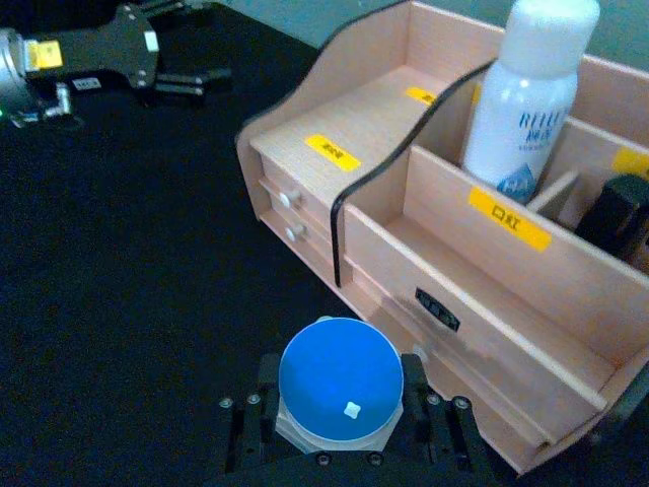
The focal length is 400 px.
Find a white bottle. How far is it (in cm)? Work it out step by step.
Location: (530, 83)
Endpoints: (486, 73), (570, 106)
Size in pixels = √((570 - 486)² + (106 - 73)²) = 90 px
True size ≈ 4.3 cm
Distance = focal length × true size / size in pixels = 400 × 4.3 / 90 = 19.1 cm
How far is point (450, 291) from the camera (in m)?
0.20
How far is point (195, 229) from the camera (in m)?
0.36
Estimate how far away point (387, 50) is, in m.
0.34
